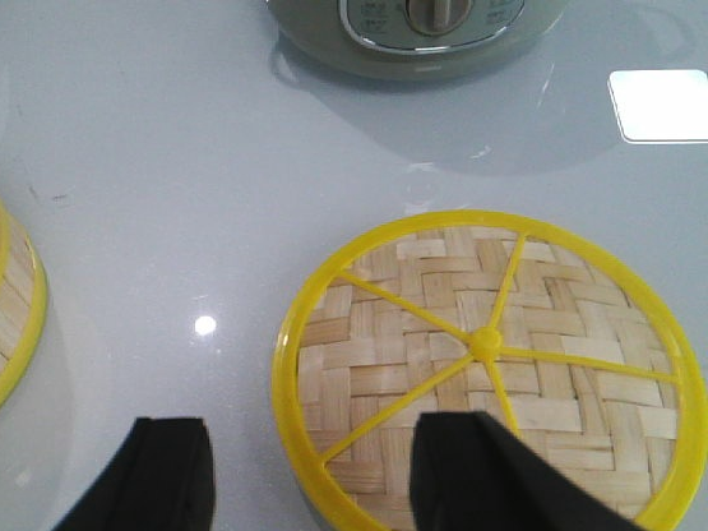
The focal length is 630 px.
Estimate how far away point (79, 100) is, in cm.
52.3
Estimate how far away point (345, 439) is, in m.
0.32
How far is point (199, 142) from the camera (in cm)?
48.4
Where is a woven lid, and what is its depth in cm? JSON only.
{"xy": [496, 313], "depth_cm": 33.6}
